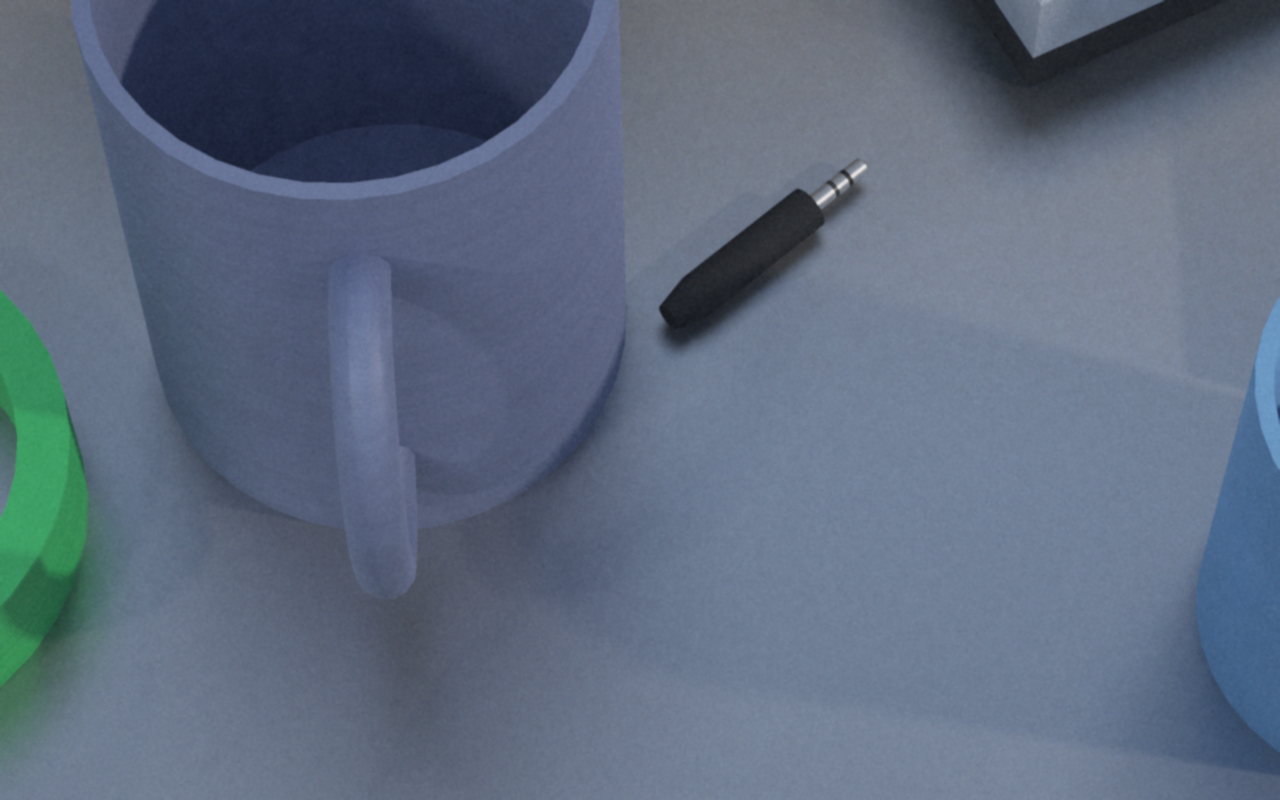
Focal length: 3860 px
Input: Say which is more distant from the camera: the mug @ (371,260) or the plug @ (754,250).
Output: plug
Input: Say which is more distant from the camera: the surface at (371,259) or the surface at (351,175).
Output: surface at (351,175)
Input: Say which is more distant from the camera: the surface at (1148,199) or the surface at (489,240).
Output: surface at (1148,199)
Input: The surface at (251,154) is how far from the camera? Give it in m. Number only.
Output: 0.719
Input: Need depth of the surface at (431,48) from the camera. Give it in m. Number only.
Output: 0.704
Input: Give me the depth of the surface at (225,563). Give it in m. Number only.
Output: 0.688
